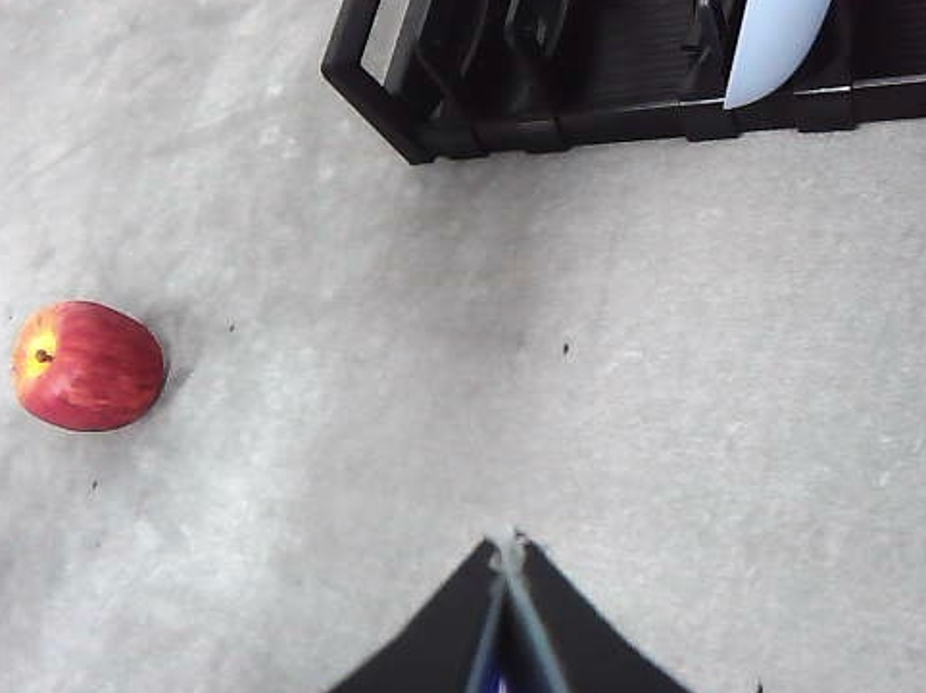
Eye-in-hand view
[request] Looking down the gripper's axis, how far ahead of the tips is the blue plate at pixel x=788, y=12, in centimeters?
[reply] Looks like 18.4 centimeters.
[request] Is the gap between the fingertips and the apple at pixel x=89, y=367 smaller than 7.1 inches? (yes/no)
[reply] No.
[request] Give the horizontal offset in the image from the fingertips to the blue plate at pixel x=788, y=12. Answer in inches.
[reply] Maybe 3.4 inches to the right.
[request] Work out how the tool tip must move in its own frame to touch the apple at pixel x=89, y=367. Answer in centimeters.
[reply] It's 22.6 centimeters to the left, 8.3 centimeters down and 32.0 centimeters forward in the gripper's frame.
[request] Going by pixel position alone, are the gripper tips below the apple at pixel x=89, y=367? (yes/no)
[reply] Yes.
